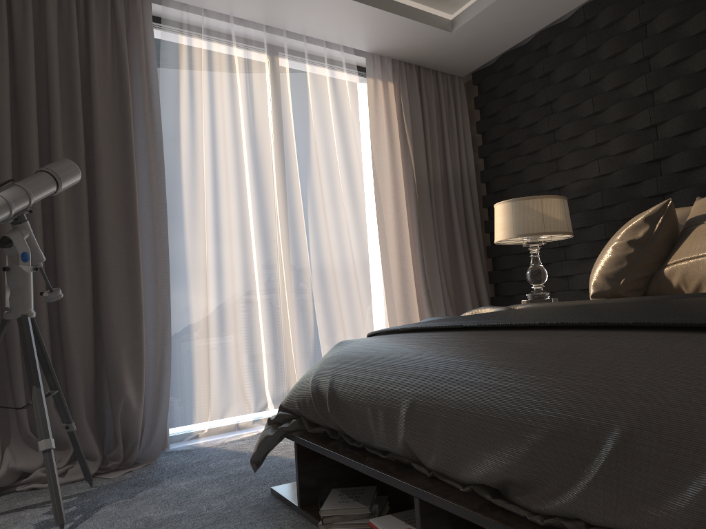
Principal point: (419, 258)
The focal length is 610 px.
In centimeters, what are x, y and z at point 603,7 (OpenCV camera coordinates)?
(114, -155, 374)

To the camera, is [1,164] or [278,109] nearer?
[1,164]

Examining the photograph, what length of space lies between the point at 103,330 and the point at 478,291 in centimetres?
266

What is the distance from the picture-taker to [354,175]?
417cm

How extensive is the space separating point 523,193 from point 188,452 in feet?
8.99

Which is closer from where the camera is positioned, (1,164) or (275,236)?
(1,164)

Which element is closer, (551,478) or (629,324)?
(551,478)

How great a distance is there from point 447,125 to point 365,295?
61.6 inches

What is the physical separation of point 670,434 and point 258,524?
154cm

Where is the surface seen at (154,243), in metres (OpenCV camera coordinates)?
(-1.39, -0.08, 3.18)

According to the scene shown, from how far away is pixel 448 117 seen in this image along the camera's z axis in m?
4.80

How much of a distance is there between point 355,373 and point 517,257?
2834 millimetres

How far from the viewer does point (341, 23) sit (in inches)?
153

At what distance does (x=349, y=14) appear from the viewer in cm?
376

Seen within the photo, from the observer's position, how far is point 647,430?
92cm

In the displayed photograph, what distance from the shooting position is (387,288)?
13.9 ft

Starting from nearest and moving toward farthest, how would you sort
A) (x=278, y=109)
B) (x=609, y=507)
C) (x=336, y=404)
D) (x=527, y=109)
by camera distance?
(x=609, y=507)
(x=336, y=404)
(x=278, y=109)
(x=527, y=109)

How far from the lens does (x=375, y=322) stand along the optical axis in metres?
4.20

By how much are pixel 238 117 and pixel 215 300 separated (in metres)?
1.10

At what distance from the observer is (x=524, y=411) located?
115 centimetres

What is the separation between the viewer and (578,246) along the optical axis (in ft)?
12.9

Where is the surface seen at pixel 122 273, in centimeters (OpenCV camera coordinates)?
(-148, 7, 302)

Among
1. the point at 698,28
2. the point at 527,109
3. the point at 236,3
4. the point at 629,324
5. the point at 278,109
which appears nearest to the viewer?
the point at 629,324
